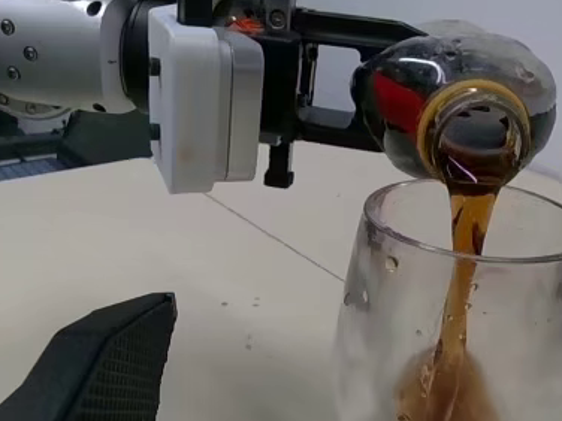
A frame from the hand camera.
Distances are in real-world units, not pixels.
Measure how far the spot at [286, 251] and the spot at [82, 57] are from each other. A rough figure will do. About 12 inches.
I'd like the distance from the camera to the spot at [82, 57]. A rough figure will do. About 9 inches.
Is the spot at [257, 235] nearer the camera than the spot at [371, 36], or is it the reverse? The spot at [371, 36].
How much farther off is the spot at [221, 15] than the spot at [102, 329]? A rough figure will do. About 5 inches.
